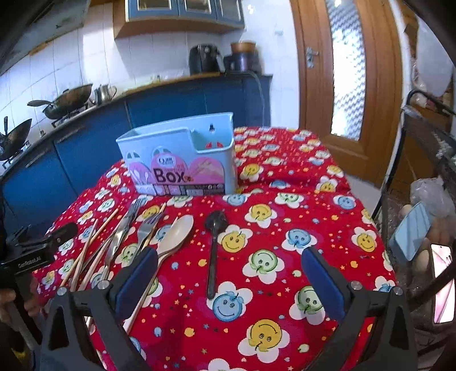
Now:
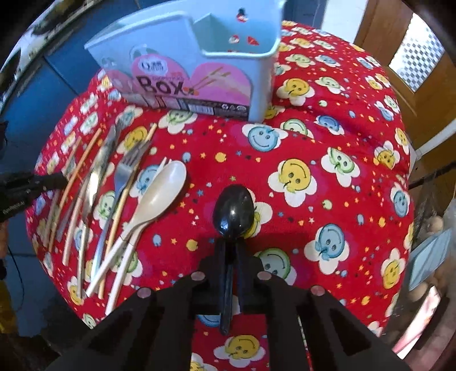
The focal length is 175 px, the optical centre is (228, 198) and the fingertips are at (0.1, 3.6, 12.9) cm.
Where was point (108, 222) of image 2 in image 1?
[130, 262]
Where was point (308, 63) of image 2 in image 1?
[257, 153]
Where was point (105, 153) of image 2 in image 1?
[126, 221]
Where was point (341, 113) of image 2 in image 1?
[283, 175]
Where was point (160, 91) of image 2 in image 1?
[168, 180]
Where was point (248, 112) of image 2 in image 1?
[224, 188]
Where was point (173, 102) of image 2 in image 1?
[176, 189]
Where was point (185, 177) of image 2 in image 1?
[192, 224]
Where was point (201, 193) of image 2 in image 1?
[204, 232]
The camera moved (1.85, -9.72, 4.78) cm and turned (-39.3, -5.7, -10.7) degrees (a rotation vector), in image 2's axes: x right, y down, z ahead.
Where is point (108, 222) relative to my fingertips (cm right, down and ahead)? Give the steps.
Match in image 1: (130, 262)
Lens distortion: significant, but it mostly cancels in the depth
Without the rotation = (130, 262) rotated by (39.3, 5.7, 10.7) degrees = (151, 120)
Parallax in y = 120 - 222 = -102 px
Pixels from centre = 120 - 198 = -78 px
Depth = (focal length * move down - pixels from centre * move ahead) / parallax = (175 * (-9.72) - (-78) * 4.78) / (-102) = (-1701 - (-372.84)) / (-102) = -1328.16 / (-102) = 13.0 cm
Right of the camera ≈ -10.9 cm
Down from the camera ≈ 2.2 cm
From the fingertips = (right, down, depth) - fingertips = (-10.9, 2.2, 13.0) - (0.1, 3.6, 12.9) = (-11.0, -1.4, 0.1) cm
If I closed now, would that point be between the fingertips? no
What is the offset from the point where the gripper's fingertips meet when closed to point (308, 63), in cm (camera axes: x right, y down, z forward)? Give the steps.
Match in image 1: (257, 153)
Lens distortion: too large to triangulate
Depth ≈ 16.5 cm
Right of the camera ≈ 10.7 cm
Down from the camera ≈ -18.1 cm
From the fingertips = (right, down, depth) - fingertips = (10.7, -18.1, 16.5) - (0.1, 3.6, 12.9) = (10.6, -21.7, 3.6) cm
If I closed now, would that point be between the fingertips? no
